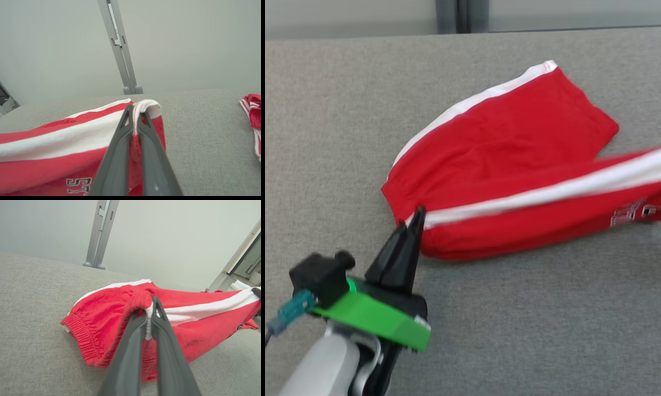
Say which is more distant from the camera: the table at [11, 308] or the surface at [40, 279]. surface at [40, 279]
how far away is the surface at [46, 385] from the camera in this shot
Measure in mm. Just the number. 147
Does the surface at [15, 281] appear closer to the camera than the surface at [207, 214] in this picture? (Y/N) Y
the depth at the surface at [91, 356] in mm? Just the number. 166
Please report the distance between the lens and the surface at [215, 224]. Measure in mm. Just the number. 732
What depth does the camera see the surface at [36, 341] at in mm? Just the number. 177
